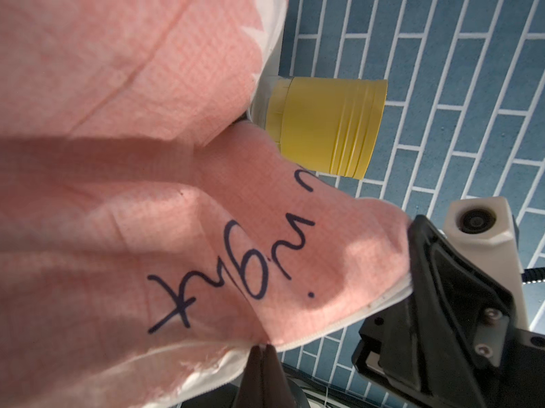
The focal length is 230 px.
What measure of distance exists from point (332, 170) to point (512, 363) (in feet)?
0.76

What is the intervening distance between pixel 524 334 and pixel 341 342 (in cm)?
44.4

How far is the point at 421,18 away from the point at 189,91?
0.45m

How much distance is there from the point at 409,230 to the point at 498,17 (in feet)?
1.43

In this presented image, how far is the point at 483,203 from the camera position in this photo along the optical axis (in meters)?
0.17

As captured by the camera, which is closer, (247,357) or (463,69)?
(247,357)

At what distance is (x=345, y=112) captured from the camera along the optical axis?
26.5 centimetres

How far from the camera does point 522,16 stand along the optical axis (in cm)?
33.3

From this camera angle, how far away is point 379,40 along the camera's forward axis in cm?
38.4

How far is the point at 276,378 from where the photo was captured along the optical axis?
70mm

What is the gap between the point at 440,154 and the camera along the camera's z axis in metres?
0.39

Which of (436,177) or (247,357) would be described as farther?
(436,177)

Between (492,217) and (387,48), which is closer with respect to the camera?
(492,217)

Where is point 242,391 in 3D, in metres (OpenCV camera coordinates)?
(-0.009, 0.052, 0.065)

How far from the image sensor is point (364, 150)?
26.8 centimetres

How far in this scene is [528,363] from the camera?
0.10 metres

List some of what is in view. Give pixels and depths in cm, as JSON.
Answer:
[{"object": "white zip", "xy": [349, 320], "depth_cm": 9.8}]

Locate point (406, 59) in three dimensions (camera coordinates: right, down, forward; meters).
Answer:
(0.214, -0.217, 0.379)
